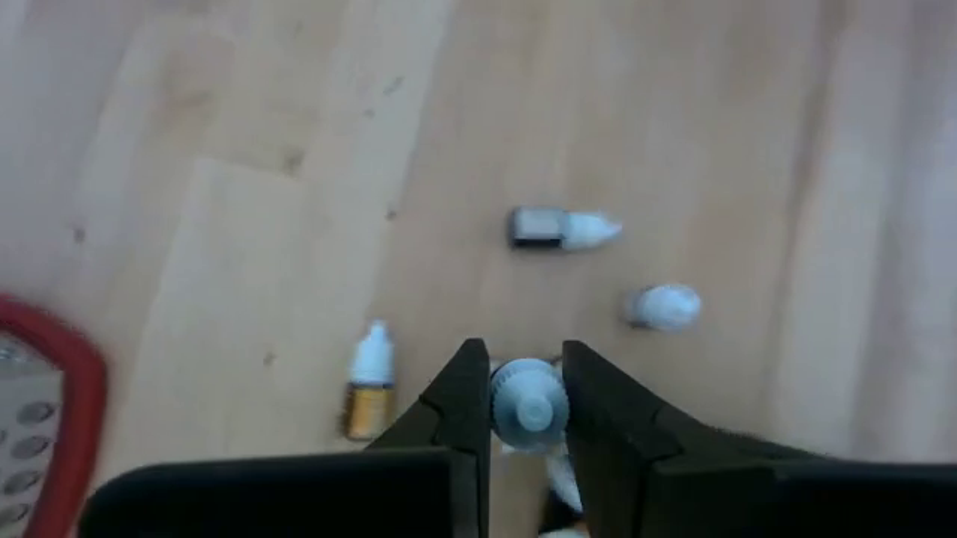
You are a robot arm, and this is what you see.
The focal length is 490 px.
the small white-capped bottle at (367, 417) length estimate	48 millimeters.
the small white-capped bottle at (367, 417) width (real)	18 millimeters.
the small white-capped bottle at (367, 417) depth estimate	194 millimeters.
